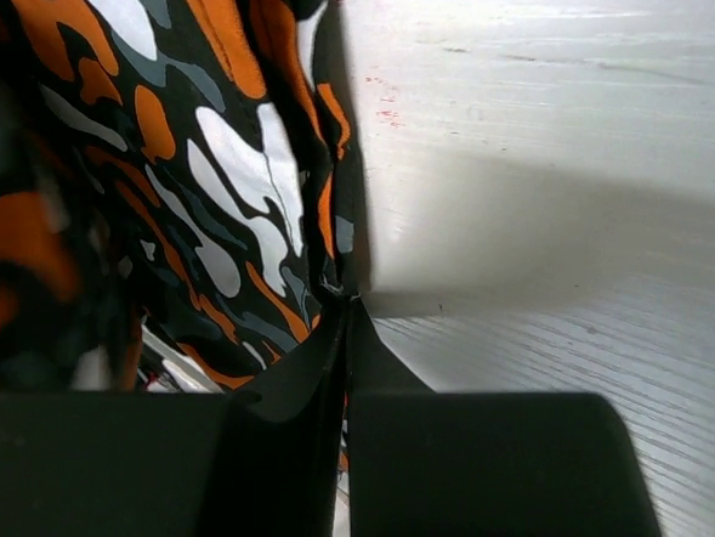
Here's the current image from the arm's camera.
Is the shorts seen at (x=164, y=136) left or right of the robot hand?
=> Left
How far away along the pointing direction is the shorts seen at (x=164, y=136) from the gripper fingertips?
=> 2.9 centimetres
